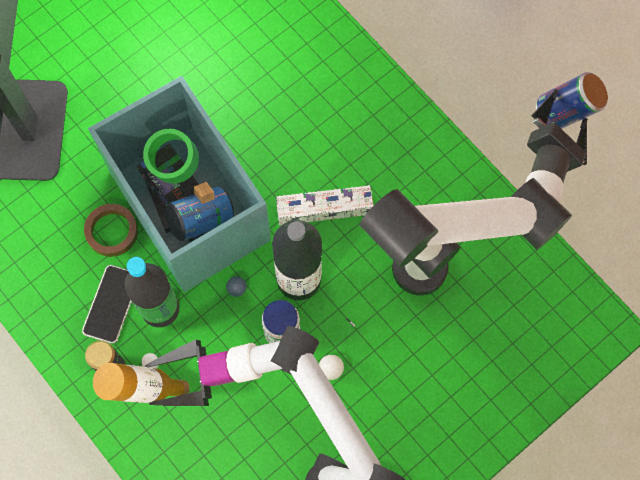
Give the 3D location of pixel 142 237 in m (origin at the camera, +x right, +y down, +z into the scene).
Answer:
(-0.353, -0.005, 2.152)

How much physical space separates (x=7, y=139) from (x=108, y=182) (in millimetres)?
227

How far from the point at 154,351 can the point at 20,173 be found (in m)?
0.461

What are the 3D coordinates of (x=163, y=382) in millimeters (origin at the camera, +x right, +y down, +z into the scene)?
(-267, 243, 1848)

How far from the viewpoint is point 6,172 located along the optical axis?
2.181 metres

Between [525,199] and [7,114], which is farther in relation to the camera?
[7,114]

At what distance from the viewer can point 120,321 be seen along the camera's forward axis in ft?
6.863

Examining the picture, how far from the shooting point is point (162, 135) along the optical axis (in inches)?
79.21

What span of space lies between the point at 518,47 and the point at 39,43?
1427 mm

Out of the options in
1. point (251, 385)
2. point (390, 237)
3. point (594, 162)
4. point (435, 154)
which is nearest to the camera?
point (390, 237)

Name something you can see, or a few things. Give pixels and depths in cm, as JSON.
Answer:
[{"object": "bottle", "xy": [135, 383], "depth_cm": 177.0}, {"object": "can", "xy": [198, 214], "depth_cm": 198.5}]

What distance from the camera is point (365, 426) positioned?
204.2 centimetres

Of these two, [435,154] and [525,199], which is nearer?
[525,199]

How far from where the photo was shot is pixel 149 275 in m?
1.872

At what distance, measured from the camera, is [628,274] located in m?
2.898

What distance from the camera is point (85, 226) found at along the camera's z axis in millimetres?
2133

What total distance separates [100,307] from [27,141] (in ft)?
1.266

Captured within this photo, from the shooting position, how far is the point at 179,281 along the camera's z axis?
2041 mm
